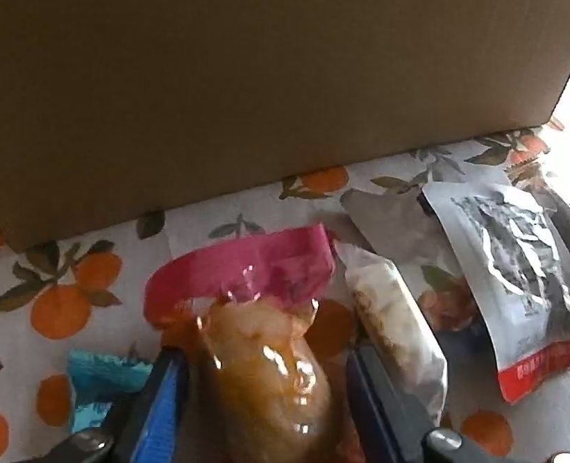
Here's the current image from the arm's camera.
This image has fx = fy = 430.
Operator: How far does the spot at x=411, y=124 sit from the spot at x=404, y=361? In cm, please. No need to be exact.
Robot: 12 cm.
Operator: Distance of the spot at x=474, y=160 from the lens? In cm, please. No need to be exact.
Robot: 20 cm.
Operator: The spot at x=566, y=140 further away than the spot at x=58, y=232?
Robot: Yes.
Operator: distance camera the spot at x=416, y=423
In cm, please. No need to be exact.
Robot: 8 cm.
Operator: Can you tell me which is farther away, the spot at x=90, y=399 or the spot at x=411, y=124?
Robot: The spot at x=411, y=124.
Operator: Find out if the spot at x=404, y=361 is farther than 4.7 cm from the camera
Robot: Yes.
